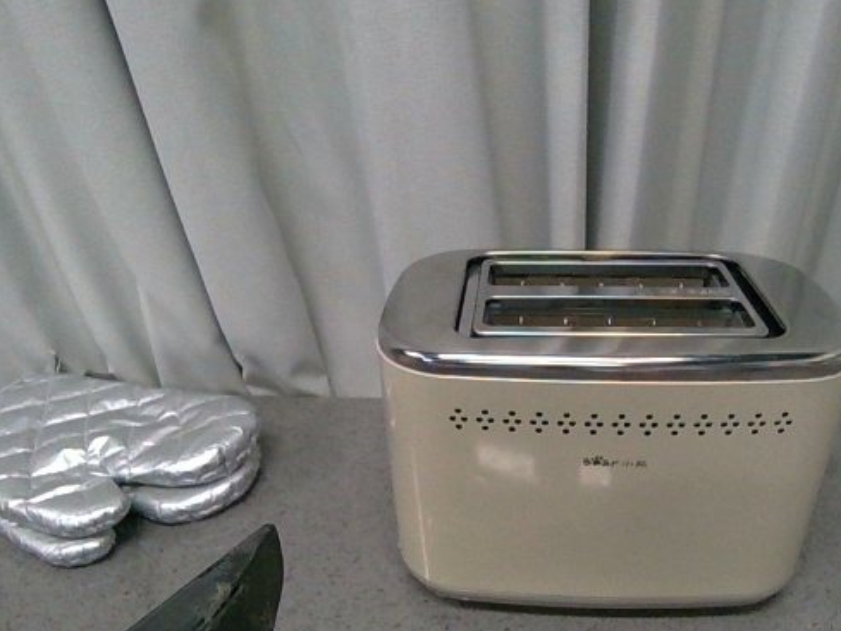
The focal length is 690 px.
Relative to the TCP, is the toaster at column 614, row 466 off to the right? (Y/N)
Y.
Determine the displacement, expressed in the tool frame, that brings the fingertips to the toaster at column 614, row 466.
Right: 2.1in, down: 5.5in, forward: 8.2in.
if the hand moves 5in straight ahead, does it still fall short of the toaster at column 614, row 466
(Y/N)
Y.
